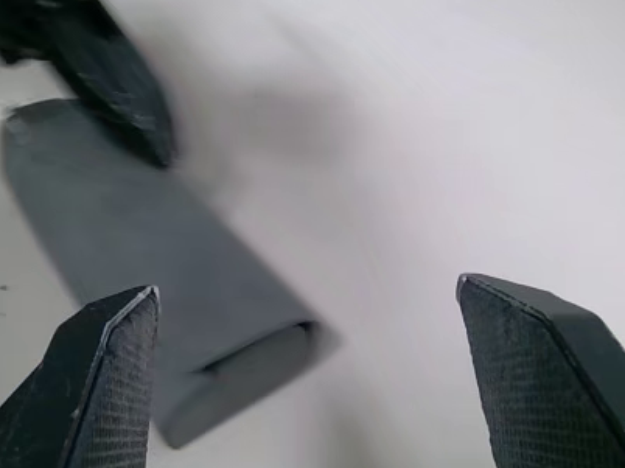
Which is nearer in depth, point x=178, y=440 or point x=319, y=370?
Answer:
I'd say point x=178, y=440.
how far apart point x=344, y=331 and point x=101, y=417
I need it in inches.
Answer:
6.3 in or so.
Give me the depth of point x=344, y=331. I need it in inches.
Answer:
Close to 8.7 in.
What's the distance from my viewpoint to point x=621, y=387 (inches)?
Answer:
It's roughly 2.6 in from the lens.
